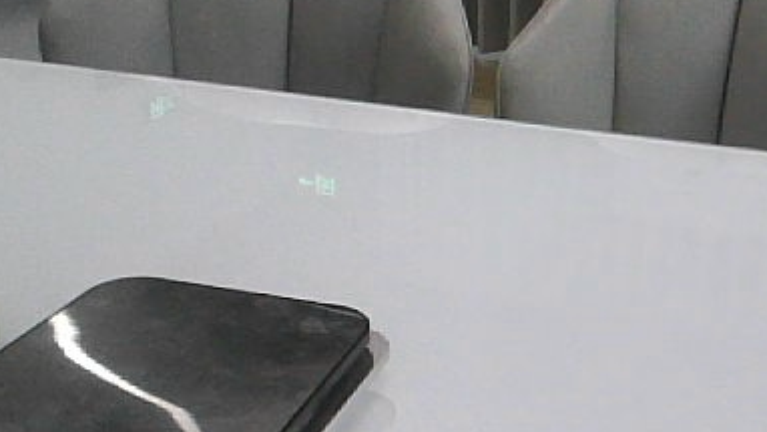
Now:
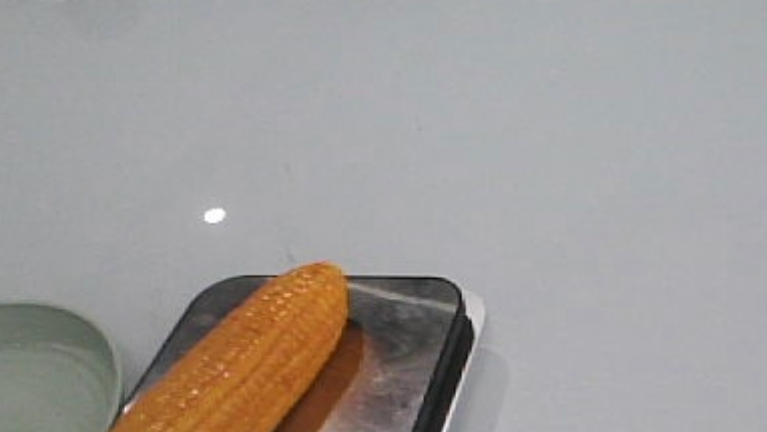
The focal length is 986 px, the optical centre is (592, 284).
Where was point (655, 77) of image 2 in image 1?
[586, 218]
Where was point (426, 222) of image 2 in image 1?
[342, 286]
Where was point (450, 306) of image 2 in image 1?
[356, 330]
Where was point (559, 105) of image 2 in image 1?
[492, 223]
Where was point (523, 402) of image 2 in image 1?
out of view
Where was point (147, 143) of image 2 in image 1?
[79, 184]
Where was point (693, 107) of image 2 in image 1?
[617, 245]
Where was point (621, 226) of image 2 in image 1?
[532, 319]
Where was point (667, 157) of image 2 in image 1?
[586, 277]
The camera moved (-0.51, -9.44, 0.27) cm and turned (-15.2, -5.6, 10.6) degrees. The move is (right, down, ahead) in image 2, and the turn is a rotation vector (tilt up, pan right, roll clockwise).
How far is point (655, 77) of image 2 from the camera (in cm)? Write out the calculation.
In image 1: (586, 218)
Lens distortion: small
Corrected for the turn = (586, 218) rotated by (15.2, 5.6, -10.6) degrees = (647, -62)
Disparity in y = -62 − 77 = -139 px
Pixels from centre = -62 − 284 = -346 px
Depth = (focal length × move down − pixels from centre × move ahead) / disparity = (986 × (-9.44) − (-346) × 0.27) / (-139) = (-9307.84 − (-93.42)) / (-139) = -9214.42 / (-139) = 66.3 cm
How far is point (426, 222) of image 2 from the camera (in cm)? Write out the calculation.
In image 1: (342, 286)
Lens distortion: small
Corrected for the turn = (342, 286) rotated by (15.2, 5.6, -10.6) degrees = (417, 61)
Disparity in y = 61 − 222 = -161 px
Pixels from centre = 61 − 284 = -223 px
Depth = (focal length × move down − pixels from centre × move ahead) / disparity = (986 × (-9.44) − (-223) × 0.27) / (-161) = (-9307.84 − (-60.21)) / (-161) = -9247.63 / (-161) = 57.4 cm
